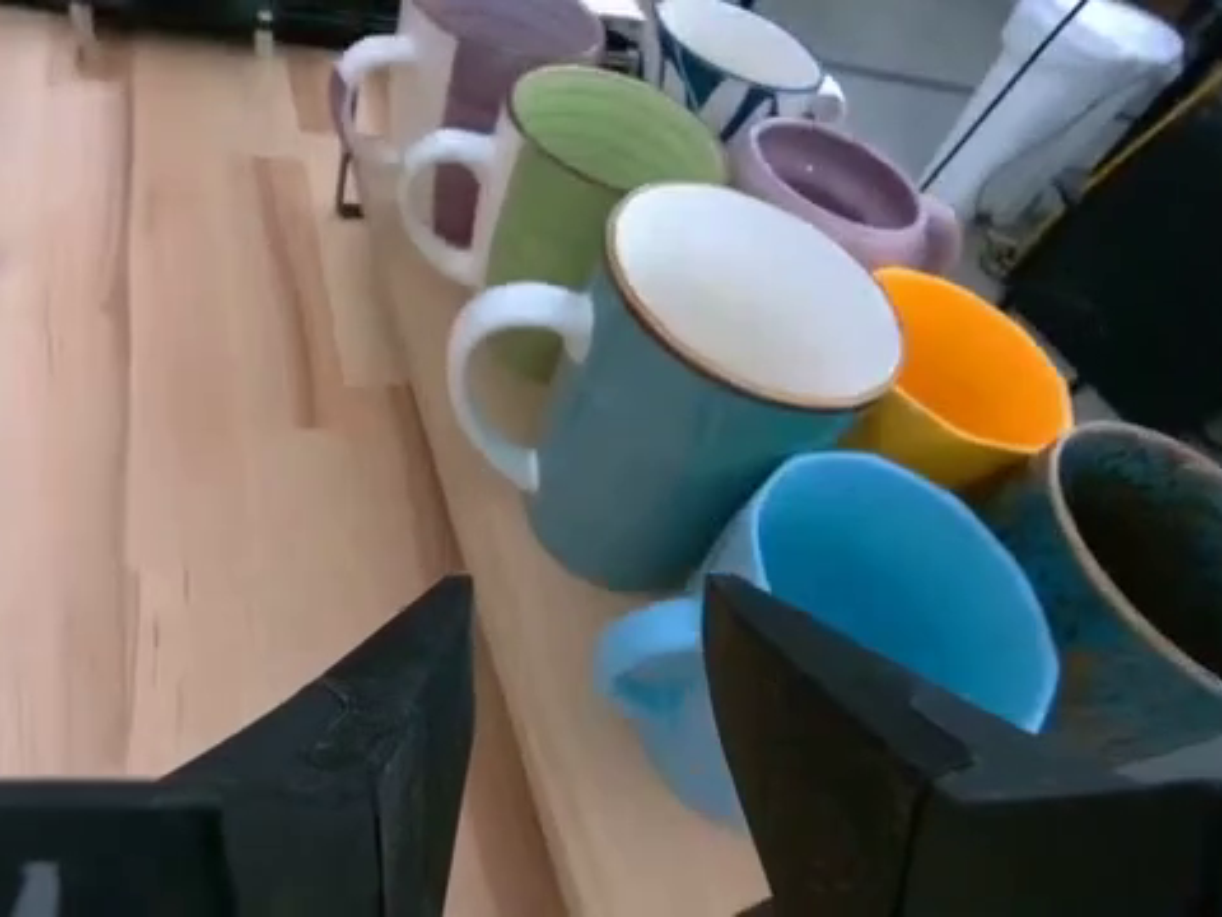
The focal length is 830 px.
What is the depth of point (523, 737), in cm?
27.0
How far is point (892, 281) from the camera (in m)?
0.31
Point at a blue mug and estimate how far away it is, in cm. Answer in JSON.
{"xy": [851, 538], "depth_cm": 25.1}
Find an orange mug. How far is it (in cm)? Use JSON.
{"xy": [930, 421], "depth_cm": 26.2}
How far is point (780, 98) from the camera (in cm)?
35.7
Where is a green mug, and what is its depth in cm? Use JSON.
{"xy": [591, 138], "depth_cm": 31.1}
